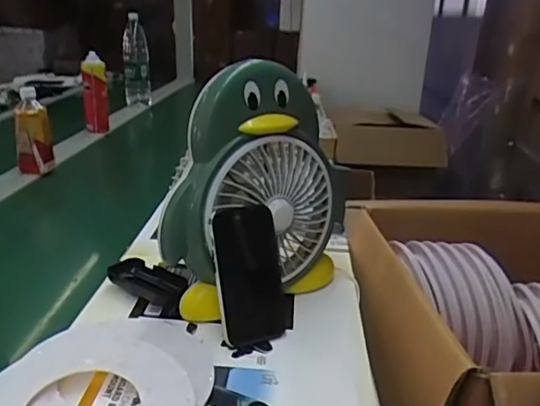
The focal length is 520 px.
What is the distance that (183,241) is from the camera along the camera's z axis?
1.944ft

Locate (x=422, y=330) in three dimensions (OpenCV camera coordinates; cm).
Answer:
(16.4, 13.7, 57.0)

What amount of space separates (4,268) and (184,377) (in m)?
0.736

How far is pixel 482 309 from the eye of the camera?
2.360 feet

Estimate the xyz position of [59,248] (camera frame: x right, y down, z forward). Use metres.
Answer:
(-0.500, 0.109, 1.229)

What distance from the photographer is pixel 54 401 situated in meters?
0.467

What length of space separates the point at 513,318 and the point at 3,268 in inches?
37.02

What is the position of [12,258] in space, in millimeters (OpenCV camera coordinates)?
(-537, 116, 1076)

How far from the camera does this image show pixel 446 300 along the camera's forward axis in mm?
724

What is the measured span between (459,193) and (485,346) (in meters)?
2.124

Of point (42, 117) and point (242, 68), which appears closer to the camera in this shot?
point (242, 68)

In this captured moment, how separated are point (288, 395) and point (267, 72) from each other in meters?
0.357

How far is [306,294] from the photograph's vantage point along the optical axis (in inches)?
27.05

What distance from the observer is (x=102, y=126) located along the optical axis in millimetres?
1611

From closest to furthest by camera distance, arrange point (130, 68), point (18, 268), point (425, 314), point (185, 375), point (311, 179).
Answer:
point (185, 375) → point (425, 314) → point (311, 179) → point (18, 268) → point (130, 68)

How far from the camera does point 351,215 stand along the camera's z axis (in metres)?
0.867

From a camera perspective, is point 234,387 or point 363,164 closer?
point 234,387

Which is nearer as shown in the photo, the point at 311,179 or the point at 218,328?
the point at 218,328

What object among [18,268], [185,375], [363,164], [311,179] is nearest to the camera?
[185,375]

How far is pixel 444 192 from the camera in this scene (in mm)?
2663

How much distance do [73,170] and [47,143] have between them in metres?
0.143

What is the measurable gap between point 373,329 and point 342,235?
0.816ft

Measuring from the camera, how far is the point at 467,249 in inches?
31.88
